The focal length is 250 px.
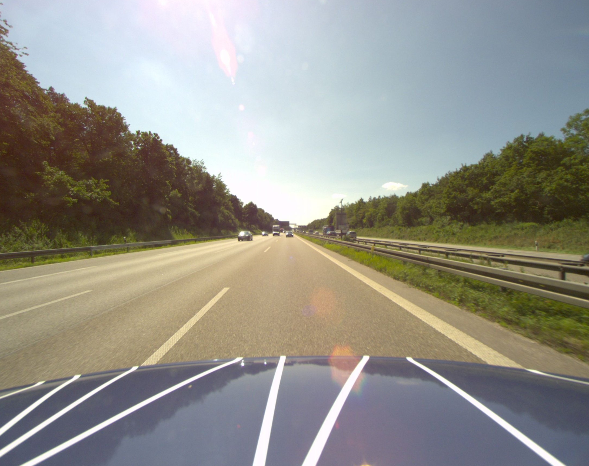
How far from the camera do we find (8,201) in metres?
17.2

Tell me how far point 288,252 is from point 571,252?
1006 inches

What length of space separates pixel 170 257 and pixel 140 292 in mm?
10124

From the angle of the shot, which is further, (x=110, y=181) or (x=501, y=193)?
(x=501, y=193)

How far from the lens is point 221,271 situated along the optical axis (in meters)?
10.2

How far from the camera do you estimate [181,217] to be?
49.4 meters

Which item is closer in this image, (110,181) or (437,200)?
(110,181)

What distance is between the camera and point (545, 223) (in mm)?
30642

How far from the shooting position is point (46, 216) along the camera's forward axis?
20.2m

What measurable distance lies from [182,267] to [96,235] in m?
16.8

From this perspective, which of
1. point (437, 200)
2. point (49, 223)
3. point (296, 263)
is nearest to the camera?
point (296, 263)

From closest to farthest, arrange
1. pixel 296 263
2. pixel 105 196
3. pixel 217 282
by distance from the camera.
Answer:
pixel 217 282 < pixel 296 263 < pixel 105 196

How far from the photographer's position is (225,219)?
76.3 meters

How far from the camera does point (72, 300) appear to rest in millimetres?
6107

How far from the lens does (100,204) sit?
2400 cm

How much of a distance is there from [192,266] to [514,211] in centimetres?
4317

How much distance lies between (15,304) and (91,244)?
61.5 ft

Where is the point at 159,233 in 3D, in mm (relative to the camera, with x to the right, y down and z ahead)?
(-18851, 28, 33232)

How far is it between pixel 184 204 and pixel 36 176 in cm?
2648

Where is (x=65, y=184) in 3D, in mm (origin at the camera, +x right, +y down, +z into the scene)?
(-20710, -4299, 21112)

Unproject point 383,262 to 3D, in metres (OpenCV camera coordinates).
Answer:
(3.37, 1.13, 9.69)

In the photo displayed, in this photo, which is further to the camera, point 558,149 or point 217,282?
point 558,149

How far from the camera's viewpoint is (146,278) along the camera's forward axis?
8.84 meters
